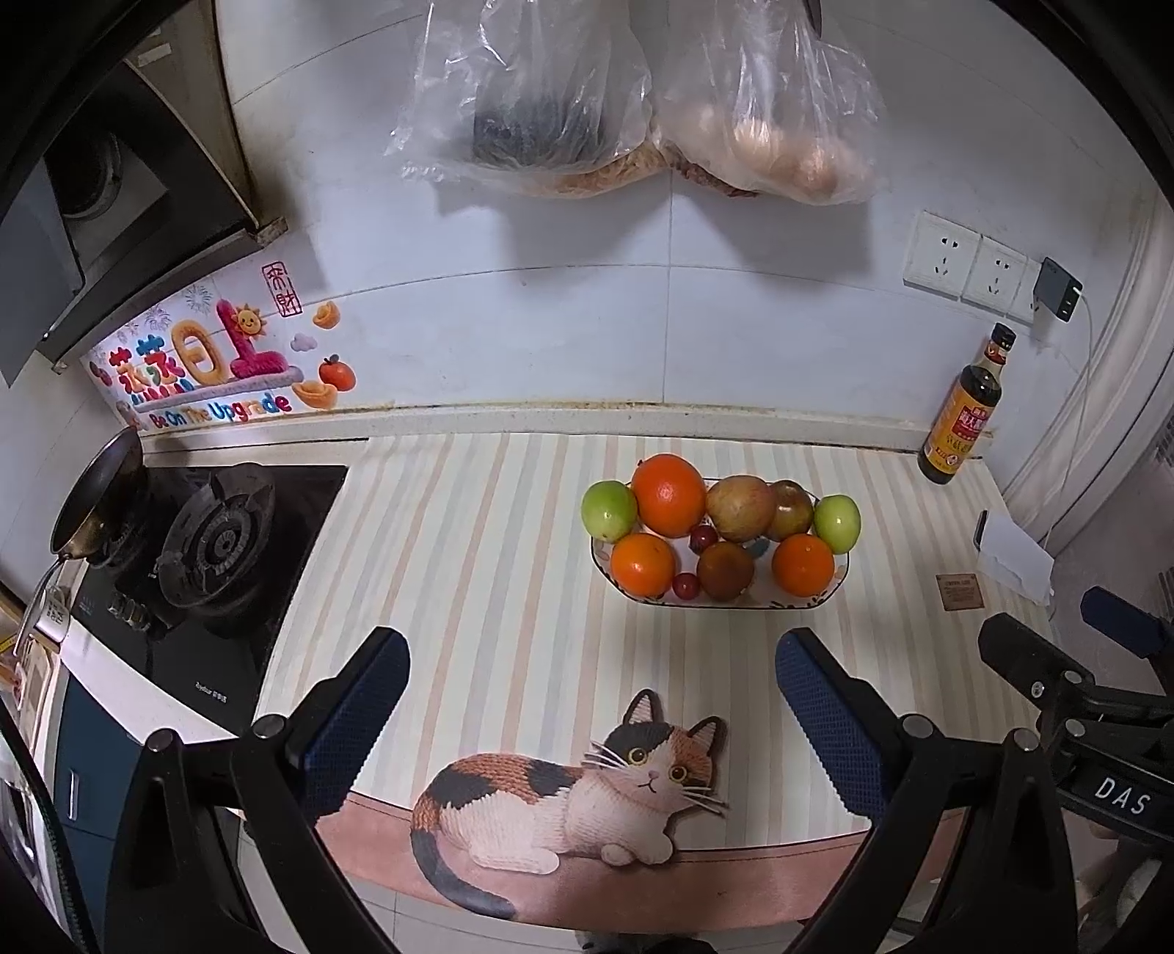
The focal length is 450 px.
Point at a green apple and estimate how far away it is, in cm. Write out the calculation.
Pixel: (609, 501)
Edge pixels: (609, 480), (609, 542)
Size in pixels = 542 - 480 = 62 px
Physical size: about 6.1 cm
Depth = focal length * physical size / size in pixels = 450 * 6.1 / 62 = 44.3 cm
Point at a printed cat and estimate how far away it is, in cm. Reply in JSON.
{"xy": [519, 813], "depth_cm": 31.9}
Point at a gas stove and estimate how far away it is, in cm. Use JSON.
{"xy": [221, 544], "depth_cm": 49.2}
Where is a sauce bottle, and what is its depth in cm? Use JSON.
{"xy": [952, 428], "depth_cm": 44.3}
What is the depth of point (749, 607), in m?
0.408
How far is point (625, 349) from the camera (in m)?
0.497
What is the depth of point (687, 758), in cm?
34.3
